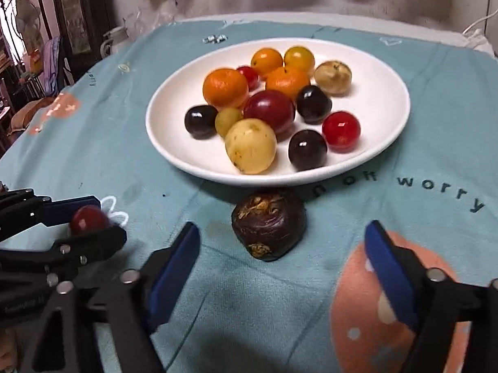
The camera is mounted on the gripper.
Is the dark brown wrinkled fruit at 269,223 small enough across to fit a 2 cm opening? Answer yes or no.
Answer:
no
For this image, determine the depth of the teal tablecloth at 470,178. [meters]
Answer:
about 0.160 m
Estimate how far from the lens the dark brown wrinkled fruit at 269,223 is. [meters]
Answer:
about 0.137 m
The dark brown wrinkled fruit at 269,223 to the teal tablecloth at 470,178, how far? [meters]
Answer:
about 0.160 m
